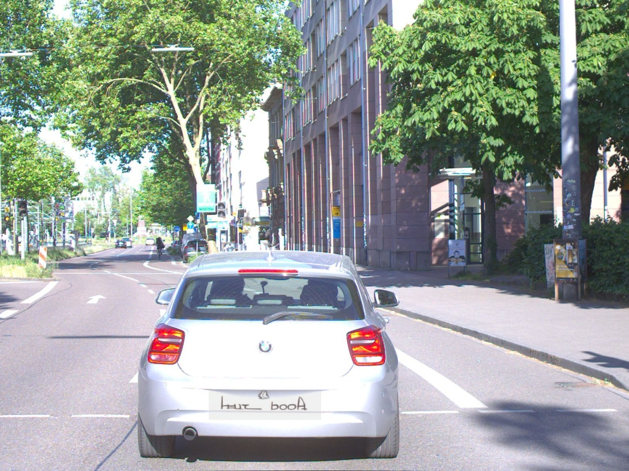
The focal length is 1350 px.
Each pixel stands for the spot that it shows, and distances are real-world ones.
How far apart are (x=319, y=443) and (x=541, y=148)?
995 inches

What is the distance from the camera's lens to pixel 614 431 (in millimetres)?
10967

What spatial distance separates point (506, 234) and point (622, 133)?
23191mm

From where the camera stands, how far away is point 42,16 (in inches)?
2081

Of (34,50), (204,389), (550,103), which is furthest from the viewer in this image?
(34,50)

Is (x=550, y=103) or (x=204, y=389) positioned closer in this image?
(x=204, y=389)

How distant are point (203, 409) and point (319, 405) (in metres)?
0.71

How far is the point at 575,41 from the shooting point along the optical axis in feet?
90.8

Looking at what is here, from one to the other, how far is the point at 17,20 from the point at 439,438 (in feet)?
149

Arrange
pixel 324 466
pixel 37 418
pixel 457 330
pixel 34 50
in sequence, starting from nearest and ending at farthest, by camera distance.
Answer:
pixel 324 466 → pixel 37 418 → pixel 457 330 → pixel 34 50

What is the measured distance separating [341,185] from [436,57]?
44990 mm

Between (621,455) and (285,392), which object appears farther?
(621,455)

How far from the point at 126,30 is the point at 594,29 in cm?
4479

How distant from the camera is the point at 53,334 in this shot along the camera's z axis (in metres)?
22.2

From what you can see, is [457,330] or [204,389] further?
[457,330]

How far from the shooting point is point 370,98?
6245cm

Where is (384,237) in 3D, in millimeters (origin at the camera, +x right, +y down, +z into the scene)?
(3089, 83, 59619)

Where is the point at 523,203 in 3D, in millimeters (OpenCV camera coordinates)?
(8092, -1225, 52189)

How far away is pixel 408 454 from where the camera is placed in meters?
8.77

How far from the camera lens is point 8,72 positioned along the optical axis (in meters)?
52.4

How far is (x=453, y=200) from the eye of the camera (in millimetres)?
59468

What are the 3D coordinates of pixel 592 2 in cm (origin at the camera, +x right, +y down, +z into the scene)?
(641, -534, 3111)

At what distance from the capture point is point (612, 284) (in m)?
27.2
